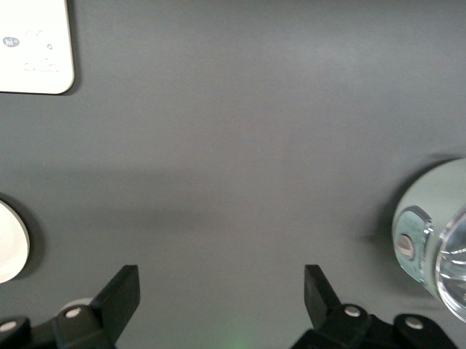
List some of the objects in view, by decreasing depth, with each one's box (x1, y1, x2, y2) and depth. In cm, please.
white round object: [60, 297, 93, 311]; 59.6 cm
white round object: [0, 201, 30, 284]; 54.9 cm
white rectangular case: [0, 0, 74, 94]; 46.4 cm
light green flashlight: [392, 159, 466, 322]; 40.5 cm

